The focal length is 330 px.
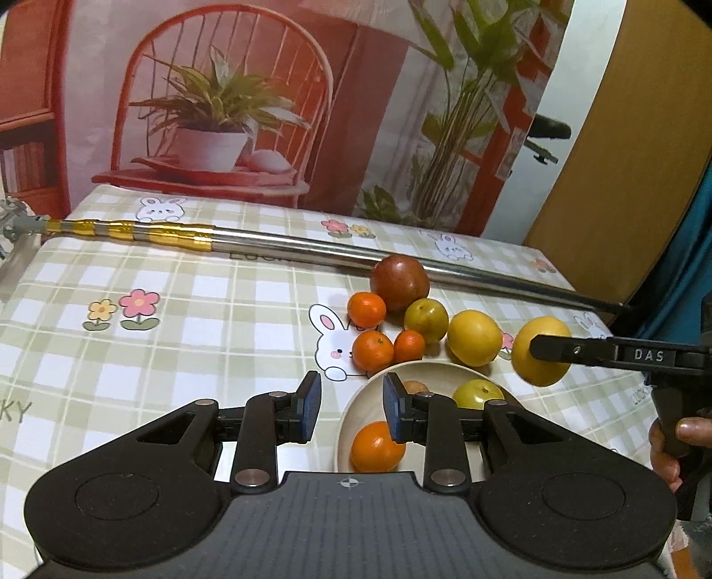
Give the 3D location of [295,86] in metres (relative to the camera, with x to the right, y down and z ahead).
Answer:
(-0.098, -0.388, 0.508)

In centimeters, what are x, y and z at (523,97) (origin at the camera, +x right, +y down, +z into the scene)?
(41.3, -48.3, 60.3)

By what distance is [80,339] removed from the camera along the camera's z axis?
0.216m

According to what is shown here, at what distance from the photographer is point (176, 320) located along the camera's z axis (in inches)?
10.65

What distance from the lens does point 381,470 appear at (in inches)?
7.73

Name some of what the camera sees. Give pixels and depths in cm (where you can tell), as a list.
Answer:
- checked tablecloth (200, 320): 27.9 cm
- green-yellow fruit (425, 319): 31.3 cm
- small brown fruit (415, 385)
- long metal pole (275, 242): 36.4 cm
- green fruit (479, 394): 24.7 cm
- red-brown fruit (400, 283): 33.0 cm

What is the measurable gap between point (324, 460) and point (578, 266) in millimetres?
713

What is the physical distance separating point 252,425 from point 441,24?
0.719 metres

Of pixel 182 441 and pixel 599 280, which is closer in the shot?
pixel 182 441

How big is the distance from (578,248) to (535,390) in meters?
0.481

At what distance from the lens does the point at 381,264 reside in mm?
341

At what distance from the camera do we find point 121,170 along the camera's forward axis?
0.503 meters

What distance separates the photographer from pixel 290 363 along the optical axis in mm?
276

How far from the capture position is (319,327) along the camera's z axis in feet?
1.039

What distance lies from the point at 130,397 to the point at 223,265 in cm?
18.2

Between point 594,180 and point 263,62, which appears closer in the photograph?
point 263,62

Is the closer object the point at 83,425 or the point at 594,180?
the point at 83,425

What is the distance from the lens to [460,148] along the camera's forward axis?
674 millimetres
